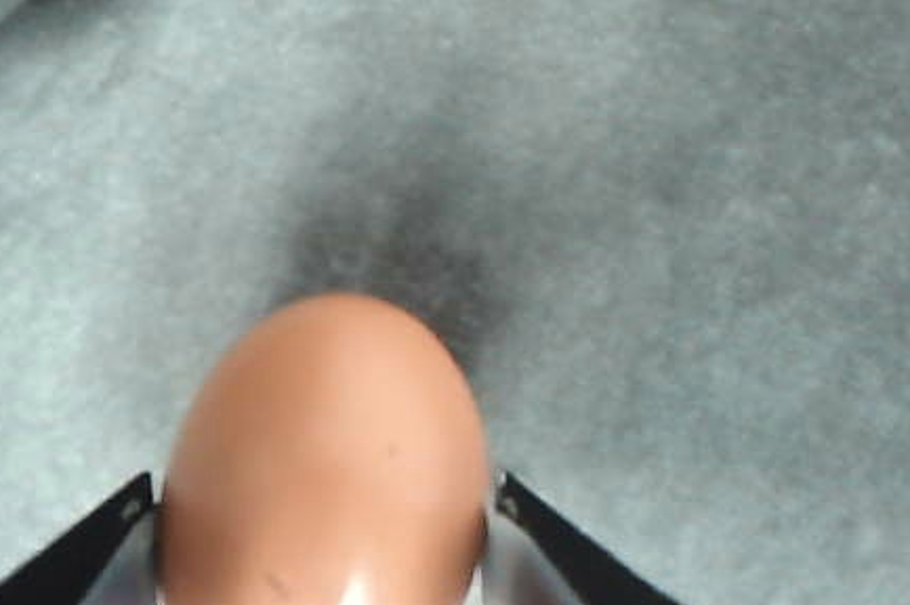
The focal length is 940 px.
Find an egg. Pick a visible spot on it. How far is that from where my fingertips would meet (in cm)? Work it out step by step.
Where the fingertips would meet: at (320, 497), depth ≈ 13.4 cm
Egg: at (331, 475), depth ≈ 10.7 cm
Ahead = object depth - fingertip depth = 10.7 - 13.4 = -2.7 cm
Right of the fingertips ≈ 0.1 cm
Down from the fingertips ≈ -0.8 cm
Total distance = sqrt(ahead^2 + right^2 + down^2) = sqrt((-2.7)^2 + 0.1^2 + (-0.8)^2) = 2.8 cm
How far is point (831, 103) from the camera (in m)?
0.135
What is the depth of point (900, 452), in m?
0.141
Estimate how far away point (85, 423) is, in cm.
15.4
